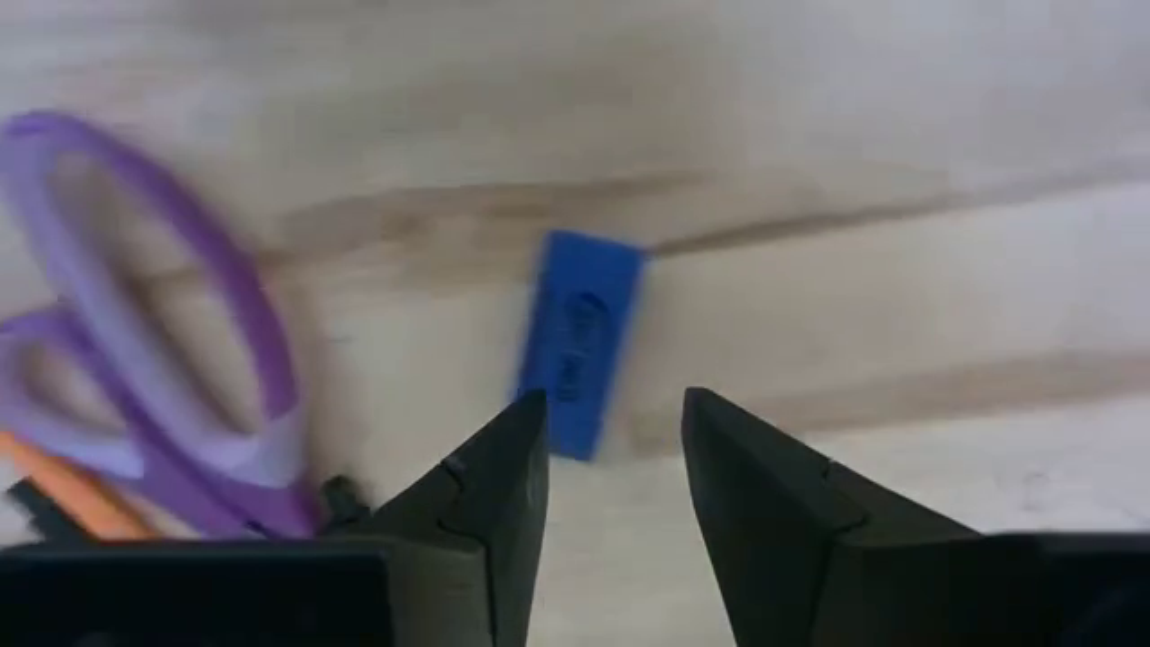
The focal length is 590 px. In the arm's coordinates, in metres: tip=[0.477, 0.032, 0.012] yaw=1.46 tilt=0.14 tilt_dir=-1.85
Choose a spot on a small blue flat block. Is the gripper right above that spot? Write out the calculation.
Small blue flat block: at (583, 342)
Spot straight below the gripper: (634, 378)
Error right in the image ≈ -0.010 m
Error up in the image ≈ 0.009 m
Image right, in the arm's axes = (cos(yaw), sin(yaw)) = (cos(1.46), sin(1.46)) = (0.111, 0.994)
Image up, in the arm's axes = (-sin(yaw), cos(yaw)) = (-0.994, 0.111)
Move = error right × image right + error up × image up = -0.010 × (0.111, 0.994) + 0.009 × (-0.994, 0.111) = (-0.010, -0.009) m
New position = tip + move = (0.477, 0.032) + (-0.010, -0.009) = (0.467, 0.023) m
Length of the move = √((-0.010)² + (-0.009)²) = 0.013 m
Lined up (within 0.02 m)? 0.013 < 0.02, so yes
